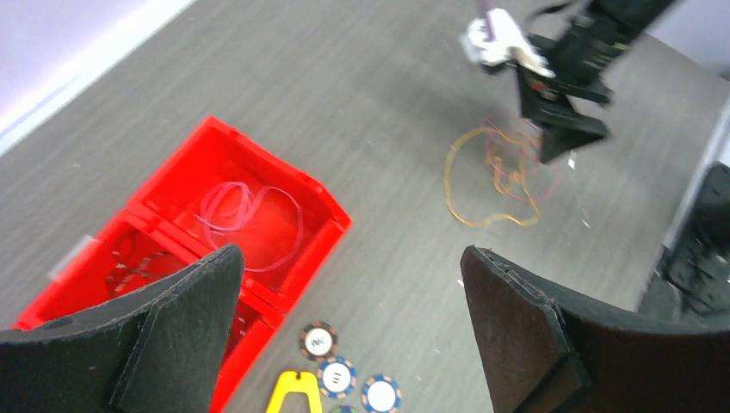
Question: Which of these is closer to the viewer: the surface at [670, 46] or the surface at [345, 379]?
Answer: surface at [345, 379]

Question: The surface at [720, 221] is how far from the camera (cm)? Leave out the unit.
Answer: 45.4

Question: What's the distance to the surface at [357, 248] from the camera position (cm)? Leave out the unit.
Answer: 43.2

Question: Which is nearer to the camera, would you say: the surface at [251, 303] or the surface at [640, 201]?
Answer: surface at [251, 303]

Question: What is the true 3D distance from the surface at [720, 221] to the surface at [640, 201] (cm)? Leave out the unit.
Answer: 8.3

Question: The surface at [429, 77] — depth (cm)? Leave out the unit.
Answer: 51.6

